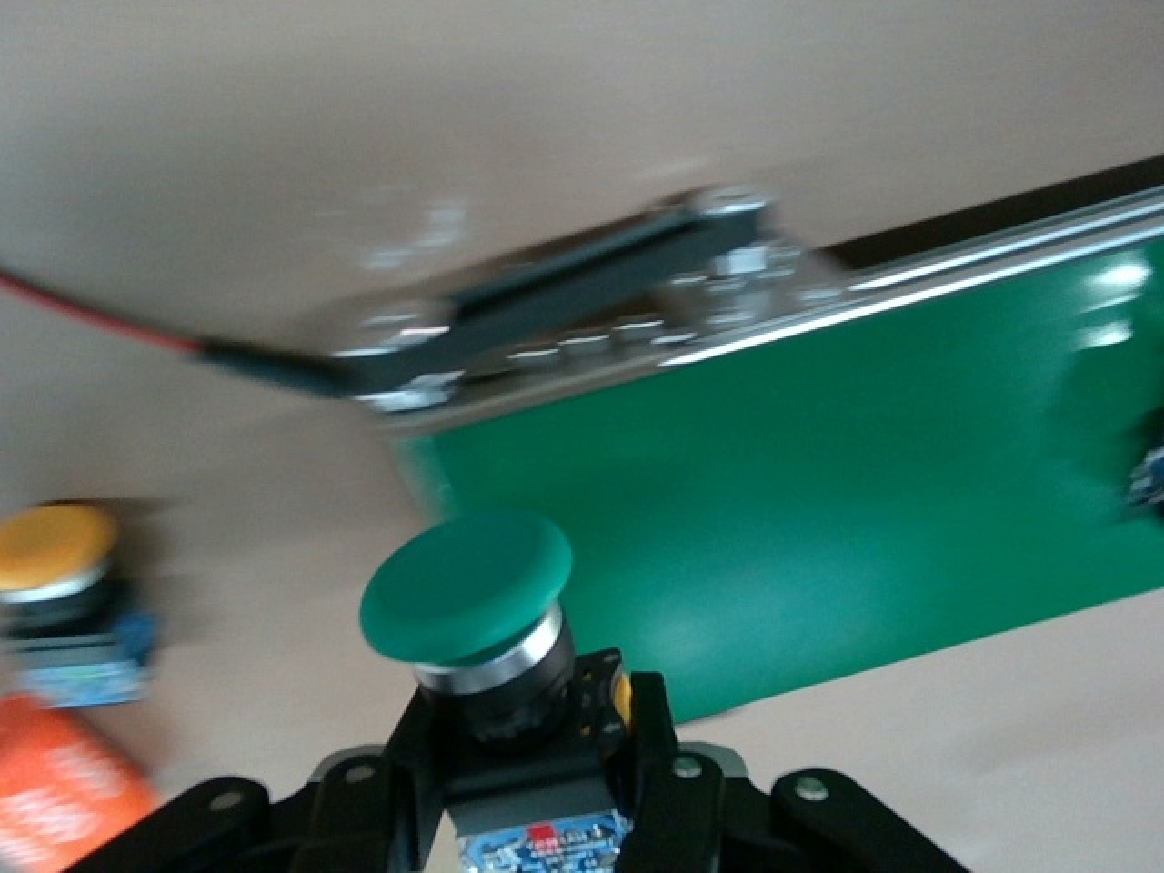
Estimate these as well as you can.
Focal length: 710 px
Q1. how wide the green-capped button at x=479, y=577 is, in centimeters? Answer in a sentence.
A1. The width across the green-capped button at x=479, y=577 works out to 3.8 cm.

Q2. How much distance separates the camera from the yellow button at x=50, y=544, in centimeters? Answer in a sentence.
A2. The distance from the camera to the yellow button at x=50, y=544 comes out to 24.3 cm.

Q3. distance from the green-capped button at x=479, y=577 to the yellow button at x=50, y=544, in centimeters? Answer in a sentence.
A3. The estimated distance from the yellow button at x=50, y=544 to the green-capped button at x=479, y=577 is 20.9 cm.

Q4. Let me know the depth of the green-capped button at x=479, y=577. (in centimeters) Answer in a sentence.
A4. The camera depth at the green-capped button at x=479, y=577 is 12.0 cm.

